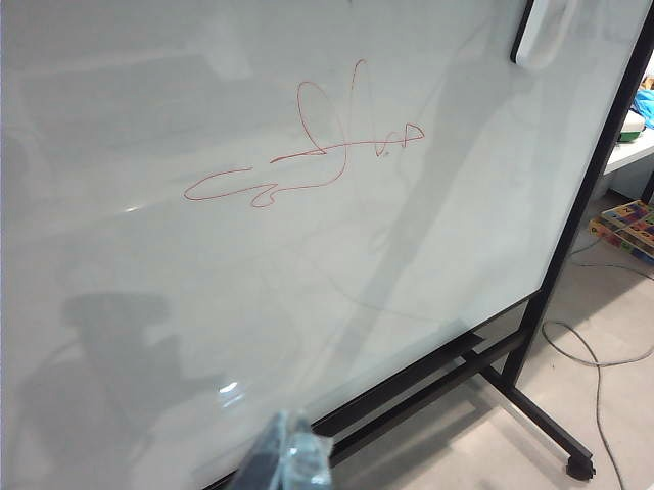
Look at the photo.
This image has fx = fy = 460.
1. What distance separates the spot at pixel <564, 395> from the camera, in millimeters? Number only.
854
